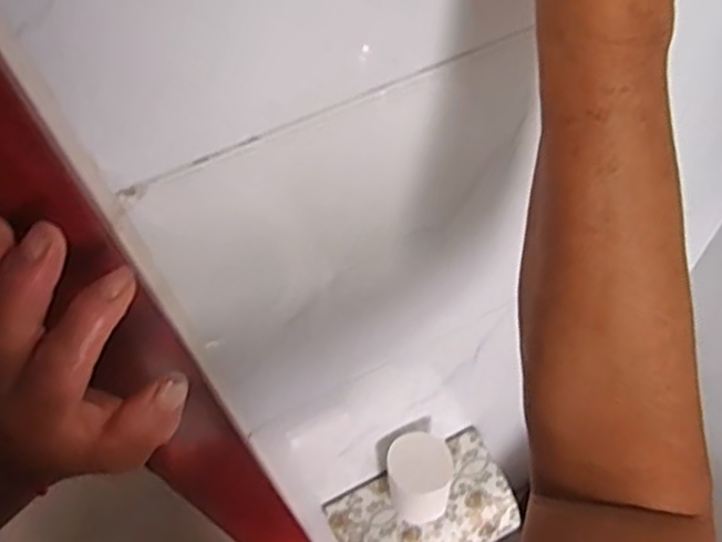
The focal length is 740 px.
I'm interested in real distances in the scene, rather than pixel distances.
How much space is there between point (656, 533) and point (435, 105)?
0.735 ft

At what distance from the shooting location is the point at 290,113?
13.20 inches

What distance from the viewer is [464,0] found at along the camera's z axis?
328 millimetres

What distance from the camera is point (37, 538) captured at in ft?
4.904

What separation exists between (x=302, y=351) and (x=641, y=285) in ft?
0.917

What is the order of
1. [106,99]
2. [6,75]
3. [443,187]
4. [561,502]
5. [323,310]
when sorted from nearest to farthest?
[6,75], [106,99], [561,502], [443,187], [323,310]

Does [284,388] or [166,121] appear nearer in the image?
[166,121]

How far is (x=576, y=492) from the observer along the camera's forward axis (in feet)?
1.054

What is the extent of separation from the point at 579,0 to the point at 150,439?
0.243 metres

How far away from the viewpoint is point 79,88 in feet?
0.906

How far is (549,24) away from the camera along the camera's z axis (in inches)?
9.93

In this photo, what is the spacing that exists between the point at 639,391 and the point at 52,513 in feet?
4.864

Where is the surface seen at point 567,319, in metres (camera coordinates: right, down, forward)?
(0.085, 0.020, 0.296)

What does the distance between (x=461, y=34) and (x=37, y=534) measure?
1.483 m

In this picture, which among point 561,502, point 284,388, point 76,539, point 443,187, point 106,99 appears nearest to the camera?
point 106,99

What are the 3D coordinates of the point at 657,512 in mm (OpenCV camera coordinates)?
(127, 104, 302)

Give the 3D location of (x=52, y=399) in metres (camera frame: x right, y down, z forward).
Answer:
(-0.120, 0.051, 0.299)

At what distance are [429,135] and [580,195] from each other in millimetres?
135

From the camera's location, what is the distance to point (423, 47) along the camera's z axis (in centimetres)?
33.8

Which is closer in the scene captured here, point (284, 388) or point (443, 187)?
point (443, 187)

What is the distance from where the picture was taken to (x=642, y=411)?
295mm

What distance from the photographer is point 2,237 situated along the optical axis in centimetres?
27.6
